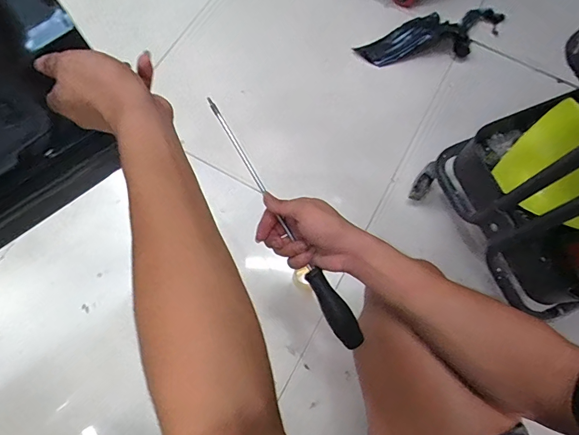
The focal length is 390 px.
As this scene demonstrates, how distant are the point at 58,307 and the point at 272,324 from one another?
41.2 cm

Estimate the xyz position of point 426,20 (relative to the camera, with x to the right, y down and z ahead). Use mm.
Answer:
(342, -492, 983)

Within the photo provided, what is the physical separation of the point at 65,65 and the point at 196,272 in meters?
0.208

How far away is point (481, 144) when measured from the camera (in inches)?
26.85

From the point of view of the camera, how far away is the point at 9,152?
1.281ft

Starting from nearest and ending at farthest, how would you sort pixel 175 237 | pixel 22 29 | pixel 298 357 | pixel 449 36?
pixel 175 237 < pixel 22 29 < pixel 298 357 < pixel 449 36

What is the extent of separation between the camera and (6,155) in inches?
15.40

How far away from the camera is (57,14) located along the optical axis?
360 millimetres

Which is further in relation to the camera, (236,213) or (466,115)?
(466,115)

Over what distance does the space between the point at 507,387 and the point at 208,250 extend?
0.335 m

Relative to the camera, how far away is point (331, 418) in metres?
0.702

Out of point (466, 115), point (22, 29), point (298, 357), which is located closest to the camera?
point (22, 29)

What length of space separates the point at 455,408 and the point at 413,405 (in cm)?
4.4

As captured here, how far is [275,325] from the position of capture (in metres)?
0.743

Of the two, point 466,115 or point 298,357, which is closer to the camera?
point 298,357

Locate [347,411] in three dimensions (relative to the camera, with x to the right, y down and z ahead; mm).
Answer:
(105, 348, 704)

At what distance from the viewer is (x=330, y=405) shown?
2.317 feet

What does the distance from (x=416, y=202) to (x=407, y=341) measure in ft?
1.350

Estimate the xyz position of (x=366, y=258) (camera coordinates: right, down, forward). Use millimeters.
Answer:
(86, 46, 440)

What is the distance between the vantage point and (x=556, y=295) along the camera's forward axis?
1.971 feet

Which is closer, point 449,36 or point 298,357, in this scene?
point 298,357

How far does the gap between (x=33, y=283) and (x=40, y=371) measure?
16.8 cm

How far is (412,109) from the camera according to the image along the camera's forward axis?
1.094 m
